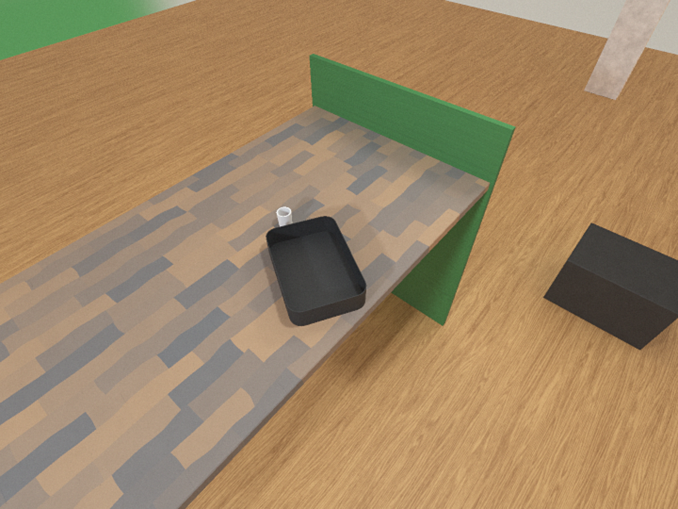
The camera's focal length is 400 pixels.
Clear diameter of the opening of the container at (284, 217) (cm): 3
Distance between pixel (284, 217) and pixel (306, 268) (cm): 15
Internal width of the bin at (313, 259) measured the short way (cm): 18
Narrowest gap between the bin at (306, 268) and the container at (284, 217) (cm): 4
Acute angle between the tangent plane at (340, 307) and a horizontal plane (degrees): 90
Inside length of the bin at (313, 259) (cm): 26
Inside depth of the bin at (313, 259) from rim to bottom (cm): 5
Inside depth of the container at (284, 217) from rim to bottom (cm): 4
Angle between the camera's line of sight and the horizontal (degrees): 49
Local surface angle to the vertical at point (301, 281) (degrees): 90
